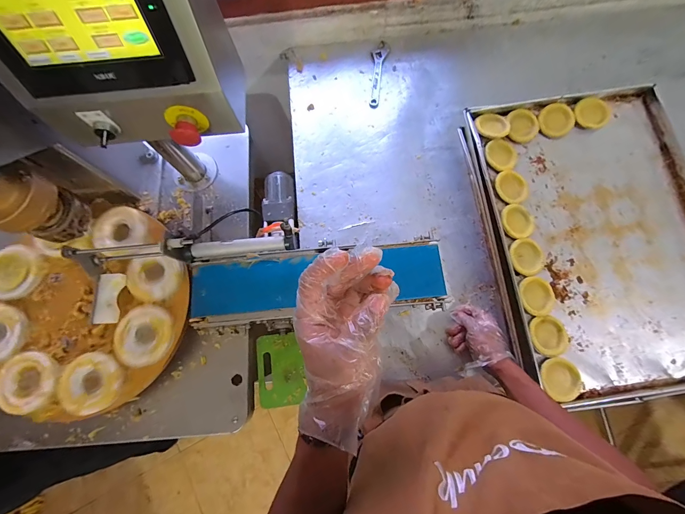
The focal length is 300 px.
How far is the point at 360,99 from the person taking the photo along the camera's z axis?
751 mm

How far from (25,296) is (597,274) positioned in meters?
1.093

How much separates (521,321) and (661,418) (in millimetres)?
1241

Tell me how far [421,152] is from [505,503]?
669 millimetres

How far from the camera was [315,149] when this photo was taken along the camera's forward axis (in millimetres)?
729

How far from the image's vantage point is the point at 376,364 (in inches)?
9.60

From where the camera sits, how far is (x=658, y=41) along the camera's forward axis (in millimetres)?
733

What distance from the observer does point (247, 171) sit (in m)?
0.689

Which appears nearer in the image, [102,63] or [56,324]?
[102,63]

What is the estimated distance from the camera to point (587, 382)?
547 mm

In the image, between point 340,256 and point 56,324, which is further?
point 56,324

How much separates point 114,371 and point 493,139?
0.851 metres

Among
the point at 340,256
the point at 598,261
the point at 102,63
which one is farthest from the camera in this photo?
the point at 598,261

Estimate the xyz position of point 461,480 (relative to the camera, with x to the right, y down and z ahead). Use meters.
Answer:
(0.099, 0.184, 0.248)

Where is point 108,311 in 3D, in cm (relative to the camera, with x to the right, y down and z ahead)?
(-41.3, 9.6, 53.2)

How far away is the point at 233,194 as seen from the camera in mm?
675

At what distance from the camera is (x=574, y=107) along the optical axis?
2.117 ft

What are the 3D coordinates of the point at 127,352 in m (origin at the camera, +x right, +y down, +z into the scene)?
(-0.380, 0.169, 0.532)

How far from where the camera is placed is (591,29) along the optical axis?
73.2 centimetres

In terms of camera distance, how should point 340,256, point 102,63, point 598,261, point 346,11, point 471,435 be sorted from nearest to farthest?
point 340,256
point 471,435
point 102,63
point 598,261
point 346,11

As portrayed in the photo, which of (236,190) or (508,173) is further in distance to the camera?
(236,190)

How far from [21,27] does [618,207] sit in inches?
38.28

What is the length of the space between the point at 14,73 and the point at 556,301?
0.881 metres
